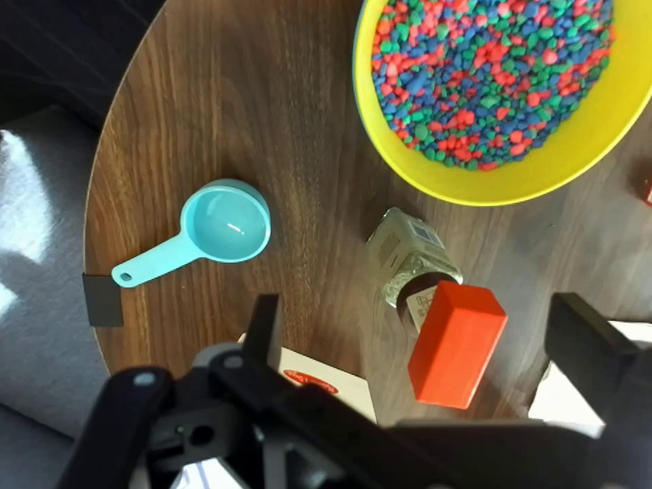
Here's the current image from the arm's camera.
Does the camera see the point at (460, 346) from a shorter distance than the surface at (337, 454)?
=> No.
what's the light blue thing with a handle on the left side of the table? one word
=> scoop
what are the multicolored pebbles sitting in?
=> a yellow bowl
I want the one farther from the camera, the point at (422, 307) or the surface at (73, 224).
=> The surface at (73, 224), I'd say.
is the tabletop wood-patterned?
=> yes, brown wood grain
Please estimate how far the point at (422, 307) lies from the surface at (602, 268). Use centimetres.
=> 24.2 centimetres or so.
